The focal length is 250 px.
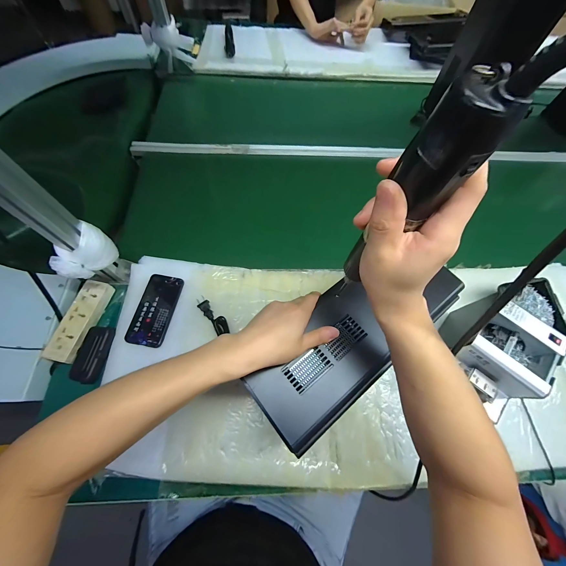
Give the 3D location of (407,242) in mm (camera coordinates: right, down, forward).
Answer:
(95, -31, 190)

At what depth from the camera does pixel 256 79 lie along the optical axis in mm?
953

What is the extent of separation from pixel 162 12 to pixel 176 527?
1.40m

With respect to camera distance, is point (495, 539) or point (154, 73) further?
point (154, 73)

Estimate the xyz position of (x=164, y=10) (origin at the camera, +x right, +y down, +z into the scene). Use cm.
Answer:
(-38.3, -88.3, 80.4)

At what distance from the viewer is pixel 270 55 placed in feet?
3.29

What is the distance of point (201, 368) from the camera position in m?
0.28

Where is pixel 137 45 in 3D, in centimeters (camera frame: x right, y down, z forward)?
(-60.7, -99.3, 103.6)

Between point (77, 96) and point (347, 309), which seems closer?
point (347, 309)

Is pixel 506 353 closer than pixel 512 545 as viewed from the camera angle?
No

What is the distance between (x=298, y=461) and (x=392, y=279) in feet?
1.34

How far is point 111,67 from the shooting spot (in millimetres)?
1050

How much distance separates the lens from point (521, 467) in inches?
18.52

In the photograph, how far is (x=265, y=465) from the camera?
44.4cm

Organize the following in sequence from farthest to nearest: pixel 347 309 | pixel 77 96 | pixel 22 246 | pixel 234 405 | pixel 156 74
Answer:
pixel 156 74 > pixel 77 96 > pixel 22 246 > pixel 234 405 > pixel 347 309

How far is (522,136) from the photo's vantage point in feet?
3.52

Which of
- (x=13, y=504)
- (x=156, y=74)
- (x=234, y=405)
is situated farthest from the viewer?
(x=156, y=74)

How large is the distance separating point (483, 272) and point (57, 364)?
95.6cm

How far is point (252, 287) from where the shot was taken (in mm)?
586

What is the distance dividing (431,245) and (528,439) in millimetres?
579

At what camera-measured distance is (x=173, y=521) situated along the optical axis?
486 millimetres

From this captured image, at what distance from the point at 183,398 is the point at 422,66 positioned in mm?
1500

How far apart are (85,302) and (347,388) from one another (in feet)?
1.82
